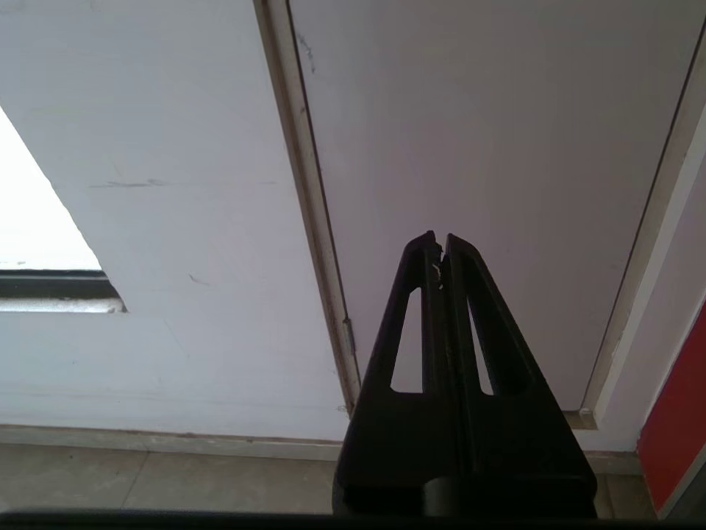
### closer to camera: the point at [307, 185] or the point at [545, 119]?
point at [545, 119]

### The point at [446, 59] is how far from the camera? (in inches) Round it. Just the number.
24

### Depth reading at the point at [606, 277]? (in inches) Round it. Just the number.
31

